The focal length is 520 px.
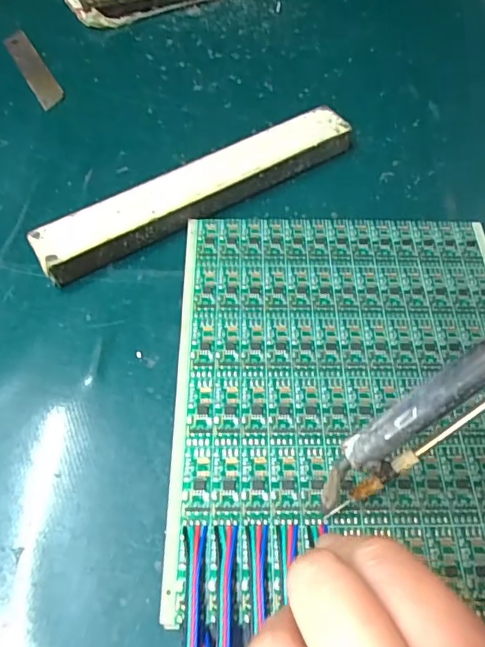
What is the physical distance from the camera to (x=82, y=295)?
27.0 centimetres

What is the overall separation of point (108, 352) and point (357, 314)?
0.124 m

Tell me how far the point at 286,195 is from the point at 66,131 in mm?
152

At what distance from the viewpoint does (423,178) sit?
322 mm

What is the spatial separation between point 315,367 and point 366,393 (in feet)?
0.085

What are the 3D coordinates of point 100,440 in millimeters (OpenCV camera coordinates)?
(-62, 51, 231)

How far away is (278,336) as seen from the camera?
255mm

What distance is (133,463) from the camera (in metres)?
0.226

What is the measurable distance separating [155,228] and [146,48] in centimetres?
19.3

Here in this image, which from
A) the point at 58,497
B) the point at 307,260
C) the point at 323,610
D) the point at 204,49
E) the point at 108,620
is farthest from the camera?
the point at 204,49

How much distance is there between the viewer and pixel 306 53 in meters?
0.394

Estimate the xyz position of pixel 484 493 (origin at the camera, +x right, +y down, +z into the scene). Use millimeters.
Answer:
(100, 70, 216)

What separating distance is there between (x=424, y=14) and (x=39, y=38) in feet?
0.998

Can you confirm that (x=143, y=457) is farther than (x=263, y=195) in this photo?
No

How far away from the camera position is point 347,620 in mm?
129

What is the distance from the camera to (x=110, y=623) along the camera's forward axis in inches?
7.61

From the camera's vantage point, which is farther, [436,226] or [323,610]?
[436,226]

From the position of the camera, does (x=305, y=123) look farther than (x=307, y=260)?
Yes

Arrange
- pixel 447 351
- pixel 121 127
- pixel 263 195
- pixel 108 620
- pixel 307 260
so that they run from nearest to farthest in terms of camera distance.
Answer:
pixel 108 620 < pixel 447 351 < pixel 307 260 < pixel 263 195 < pixel 121 127

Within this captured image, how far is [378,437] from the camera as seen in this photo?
0.602 feet

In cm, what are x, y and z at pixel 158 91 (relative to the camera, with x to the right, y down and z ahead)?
(-5.9, -16.4, 36.5)

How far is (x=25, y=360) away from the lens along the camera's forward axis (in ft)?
0.823

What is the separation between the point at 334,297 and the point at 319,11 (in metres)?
0.294
